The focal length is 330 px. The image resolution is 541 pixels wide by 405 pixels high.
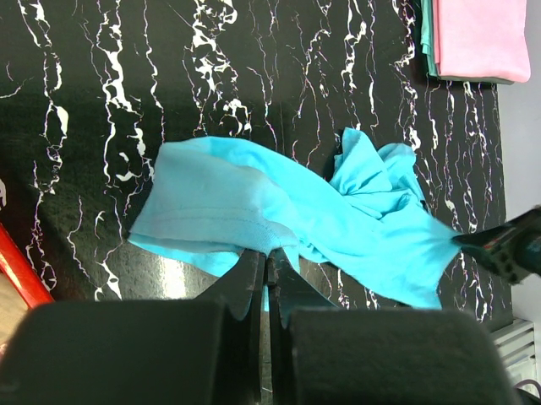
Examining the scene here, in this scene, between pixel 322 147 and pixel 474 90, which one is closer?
pixel 322 147

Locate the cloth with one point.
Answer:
(253, 202)

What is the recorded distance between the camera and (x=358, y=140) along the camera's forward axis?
0.455 m

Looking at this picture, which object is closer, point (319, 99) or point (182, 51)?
point (182, 51)

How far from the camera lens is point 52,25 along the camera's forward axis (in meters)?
0.312

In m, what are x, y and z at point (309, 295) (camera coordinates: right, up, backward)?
(0.010, -0.023, -0.085)

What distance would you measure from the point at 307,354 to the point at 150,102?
0.369 m

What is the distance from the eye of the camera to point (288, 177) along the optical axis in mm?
398

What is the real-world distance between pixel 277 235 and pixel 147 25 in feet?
1.051

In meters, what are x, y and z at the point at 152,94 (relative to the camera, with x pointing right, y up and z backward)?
(-0.128, 0.120, -0.353)

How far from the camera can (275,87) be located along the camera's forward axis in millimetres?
423

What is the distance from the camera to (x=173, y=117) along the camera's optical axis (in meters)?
0.363

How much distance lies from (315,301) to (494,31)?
0.714 m

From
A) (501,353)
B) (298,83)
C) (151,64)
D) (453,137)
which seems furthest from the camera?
(501,353)

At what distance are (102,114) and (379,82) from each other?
39.4 cm

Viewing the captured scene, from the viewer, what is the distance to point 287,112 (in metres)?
0.431

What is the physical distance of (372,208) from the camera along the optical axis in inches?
18.29

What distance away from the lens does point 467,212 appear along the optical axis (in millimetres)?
604
